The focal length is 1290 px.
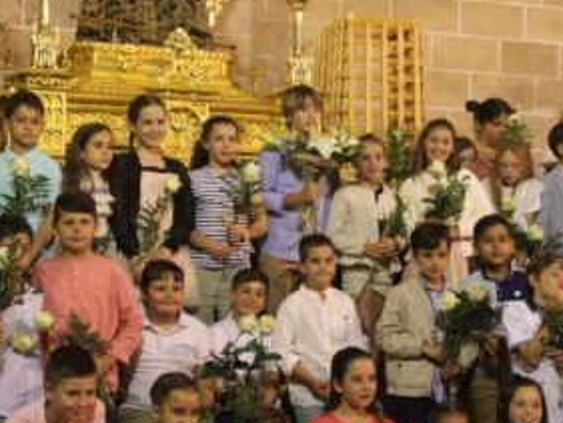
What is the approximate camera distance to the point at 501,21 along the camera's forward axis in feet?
38.7

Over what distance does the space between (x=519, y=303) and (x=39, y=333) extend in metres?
2.15

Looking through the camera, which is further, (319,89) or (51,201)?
(319,89)

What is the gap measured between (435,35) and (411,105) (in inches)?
73.2

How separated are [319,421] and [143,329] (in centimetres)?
84

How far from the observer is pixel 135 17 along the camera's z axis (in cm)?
877

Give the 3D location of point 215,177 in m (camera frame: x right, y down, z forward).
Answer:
(-0.33, -0.17, 6.50)

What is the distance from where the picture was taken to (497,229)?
5.93 m

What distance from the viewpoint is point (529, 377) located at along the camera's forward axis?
5817 mm

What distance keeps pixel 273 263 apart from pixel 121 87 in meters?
2.07

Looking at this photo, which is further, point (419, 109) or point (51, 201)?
point (419, 109)

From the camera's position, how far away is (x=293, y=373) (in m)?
5.65

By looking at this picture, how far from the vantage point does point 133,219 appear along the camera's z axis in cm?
614

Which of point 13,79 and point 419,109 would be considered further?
point 419,109

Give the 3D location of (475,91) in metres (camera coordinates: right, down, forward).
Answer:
(1.75, -1.08, 11.60)

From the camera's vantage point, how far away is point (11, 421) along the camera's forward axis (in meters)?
4.71

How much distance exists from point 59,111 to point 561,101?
5578mm

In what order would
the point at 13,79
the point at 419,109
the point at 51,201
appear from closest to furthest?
the point at 51,201, the point at 13,79, the point at 419,109

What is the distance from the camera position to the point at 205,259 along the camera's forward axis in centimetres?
637

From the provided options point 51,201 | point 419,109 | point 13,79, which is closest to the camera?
point 51,201

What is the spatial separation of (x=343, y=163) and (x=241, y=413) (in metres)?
1.93

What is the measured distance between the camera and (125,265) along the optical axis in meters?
6.19

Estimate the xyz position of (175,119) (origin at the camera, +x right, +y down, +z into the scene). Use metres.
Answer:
(-0.68, -0.59, 8.28)
